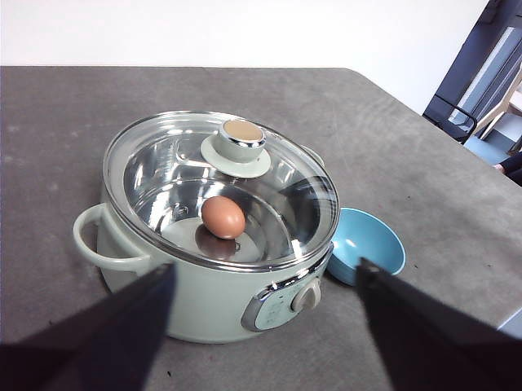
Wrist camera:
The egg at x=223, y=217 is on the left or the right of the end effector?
left
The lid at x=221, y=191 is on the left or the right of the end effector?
left
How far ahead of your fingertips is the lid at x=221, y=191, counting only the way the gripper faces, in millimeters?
332 mm
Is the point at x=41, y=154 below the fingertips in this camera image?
no
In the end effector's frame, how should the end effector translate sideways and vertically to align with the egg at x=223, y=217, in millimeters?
left 49 mm / down 94 mm
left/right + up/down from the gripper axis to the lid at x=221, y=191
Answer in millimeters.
left 59 mm / down 88 mm
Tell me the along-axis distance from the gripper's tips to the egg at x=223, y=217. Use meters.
0.259 m
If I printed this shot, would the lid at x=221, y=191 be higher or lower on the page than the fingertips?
higher
